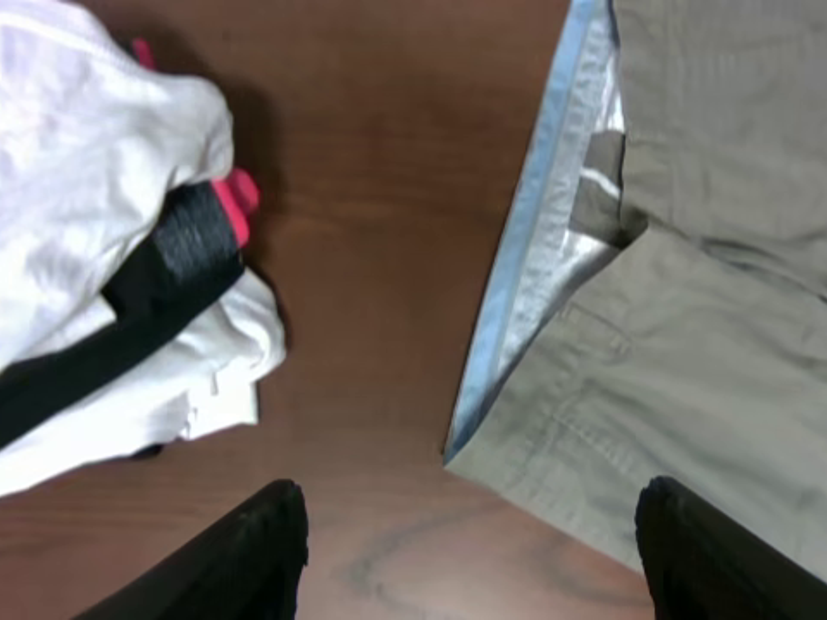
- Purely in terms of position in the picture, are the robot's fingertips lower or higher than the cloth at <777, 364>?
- Lower.
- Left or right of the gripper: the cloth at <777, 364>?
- Right.
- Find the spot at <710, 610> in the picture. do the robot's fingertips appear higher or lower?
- Higher.
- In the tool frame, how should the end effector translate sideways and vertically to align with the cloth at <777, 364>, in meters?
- 0.212 meters to the right / 0.134 meters down.
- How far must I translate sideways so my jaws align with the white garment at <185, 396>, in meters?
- 0.160 meters to the left.
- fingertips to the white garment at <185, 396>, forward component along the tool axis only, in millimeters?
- 184 millimeters.
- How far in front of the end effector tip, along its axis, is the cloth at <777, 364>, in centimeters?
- 26.4 centimeters.
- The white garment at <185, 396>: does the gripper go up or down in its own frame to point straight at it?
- Down.
